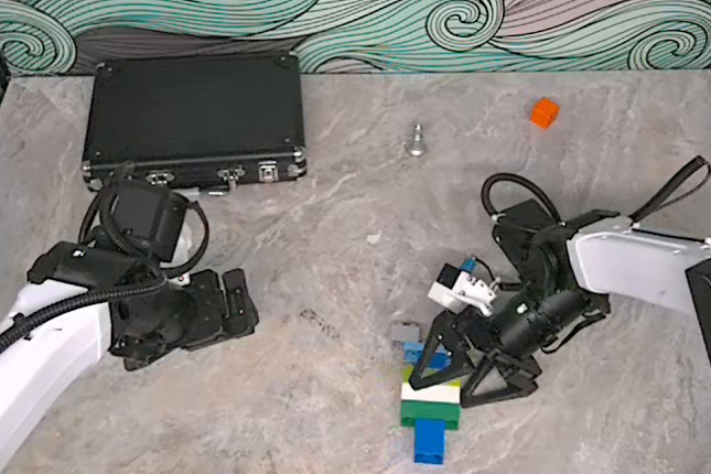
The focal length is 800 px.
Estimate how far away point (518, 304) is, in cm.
82.9
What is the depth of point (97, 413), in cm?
90.3
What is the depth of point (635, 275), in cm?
65.6
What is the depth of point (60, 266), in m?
0.602
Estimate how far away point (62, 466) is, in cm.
86.2
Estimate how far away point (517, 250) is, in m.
0.852
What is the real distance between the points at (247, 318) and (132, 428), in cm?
23.8
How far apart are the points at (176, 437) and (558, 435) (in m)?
0.421
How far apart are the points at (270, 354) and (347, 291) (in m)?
0.125
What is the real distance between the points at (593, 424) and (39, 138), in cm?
84.0
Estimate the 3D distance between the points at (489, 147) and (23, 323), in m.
0.763
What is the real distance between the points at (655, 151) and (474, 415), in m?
0.491
